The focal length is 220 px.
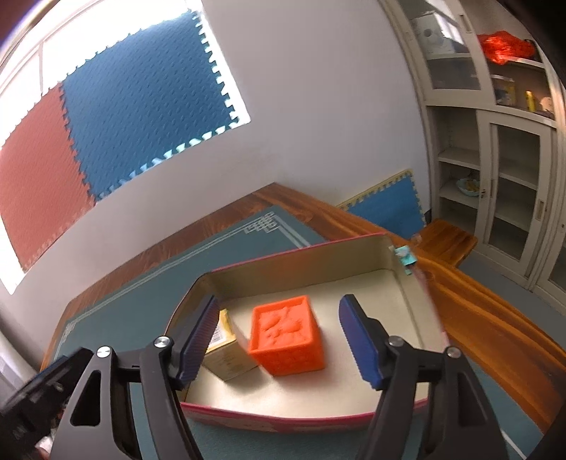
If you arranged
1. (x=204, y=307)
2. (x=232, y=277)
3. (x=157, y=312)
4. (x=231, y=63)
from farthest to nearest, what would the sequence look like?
1. (x=231, y=63)
2. (x=157, y=312)
3. (x=232, y=277)
4. (x=204, y=307)

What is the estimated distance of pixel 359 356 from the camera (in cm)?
7.8

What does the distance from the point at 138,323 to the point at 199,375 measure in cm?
20.4

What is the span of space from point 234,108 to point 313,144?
30.6 centimetres

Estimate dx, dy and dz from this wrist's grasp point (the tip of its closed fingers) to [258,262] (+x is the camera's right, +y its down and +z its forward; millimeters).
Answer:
(-25, -13, 130)

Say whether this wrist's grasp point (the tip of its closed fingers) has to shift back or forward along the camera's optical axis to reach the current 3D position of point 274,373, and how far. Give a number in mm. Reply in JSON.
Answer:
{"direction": "forward", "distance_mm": 46}

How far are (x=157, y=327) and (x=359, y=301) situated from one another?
307 mm

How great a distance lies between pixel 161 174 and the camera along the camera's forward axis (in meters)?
0.583

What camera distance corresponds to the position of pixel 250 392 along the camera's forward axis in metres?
0.174

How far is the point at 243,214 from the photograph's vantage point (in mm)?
564

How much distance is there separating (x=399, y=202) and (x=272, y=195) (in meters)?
0.692

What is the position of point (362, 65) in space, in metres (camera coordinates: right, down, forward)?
(0.353, -0.743, 0.639)

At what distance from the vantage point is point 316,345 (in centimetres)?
15.9

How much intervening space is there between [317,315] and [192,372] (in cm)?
18.0

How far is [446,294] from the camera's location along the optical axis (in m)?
0.184

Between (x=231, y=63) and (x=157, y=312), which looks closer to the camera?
(x=157, y=312)

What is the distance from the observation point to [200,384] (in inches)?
7.59

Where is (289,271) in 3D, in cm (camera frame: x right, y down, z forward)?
(1.4, 3.5, 26.2)

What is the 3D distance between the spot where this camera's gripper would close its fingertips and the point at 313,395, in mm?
105

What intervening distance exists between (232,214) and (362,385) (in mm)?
529

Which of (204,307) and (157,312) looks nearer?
(204,307)

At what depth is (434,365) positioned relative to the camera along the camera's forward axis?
58mm

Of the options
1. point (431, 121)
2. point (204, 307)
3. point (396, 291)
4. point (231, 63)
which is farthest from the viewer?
point (431, 121)

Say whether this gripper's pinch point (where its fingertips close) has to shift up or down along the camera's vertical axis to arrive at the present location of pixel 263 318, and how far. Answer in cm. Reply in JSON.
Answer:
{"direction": "down", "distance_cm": 3.2}

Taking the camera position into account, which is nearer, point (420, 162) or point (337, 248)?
point (337, 248)

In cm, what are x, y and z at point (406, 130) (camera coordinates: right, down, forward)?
(64.1, -55.7, 84.3)

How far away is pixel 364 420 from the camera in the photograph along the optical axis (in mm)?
93
